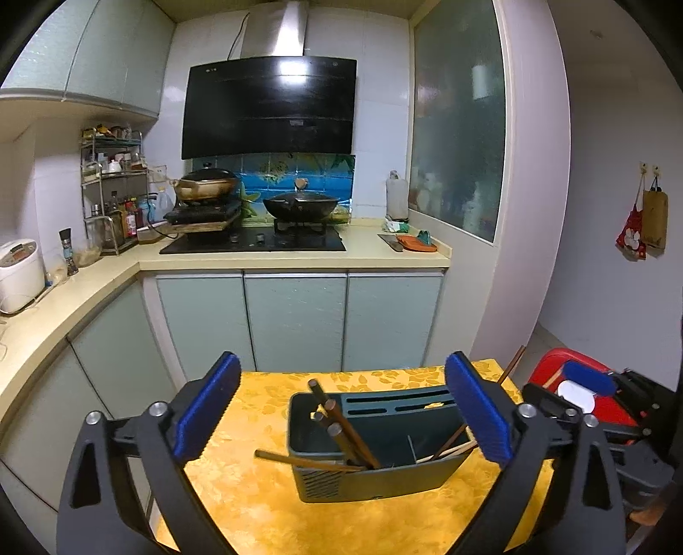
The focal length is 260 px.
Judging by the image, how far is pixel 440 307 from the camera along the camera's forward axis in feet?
3.326

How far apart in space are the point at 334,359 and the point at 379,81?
1.441 m

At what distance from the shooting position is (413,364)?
115.0cm

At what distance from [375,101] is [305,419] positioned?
1459 mm

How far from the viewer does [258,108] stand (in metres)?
1.011

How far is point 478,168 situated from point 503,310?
18.87 inches

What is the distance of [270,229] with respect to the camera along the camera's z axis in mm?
1179

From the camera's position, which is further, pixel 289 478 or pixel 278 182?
pixel 278 182

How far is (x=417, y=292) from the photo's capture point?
0.996m

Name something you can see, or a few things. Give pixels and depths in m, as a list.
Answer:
- yellow-clothed table (265, 504): 0.246 m
- dark grey-green utensil holder (384, 474): 0.224 m

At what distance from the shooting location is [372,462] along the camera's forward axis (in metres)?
0.213

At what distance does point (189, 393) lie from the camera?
75 mm

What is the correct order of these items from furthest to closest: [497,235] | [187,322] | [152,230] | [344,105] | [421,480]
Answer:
[344,105] > [152,230] > [187,322] > [497,235] > [421,480]

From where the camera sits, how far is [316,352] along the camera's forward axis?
3.404 feet

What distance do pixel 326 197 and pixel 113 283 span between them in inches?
34.16

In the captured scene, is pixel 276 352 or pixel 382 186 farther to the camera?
pixel 382 186

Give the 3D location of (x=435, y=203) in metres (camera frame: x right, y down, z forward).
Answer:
(0.416, -0.329, 1.083)

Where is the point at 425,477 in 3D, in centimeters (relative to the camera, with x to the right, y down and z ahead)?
(10.5, 24.5, 24.4)
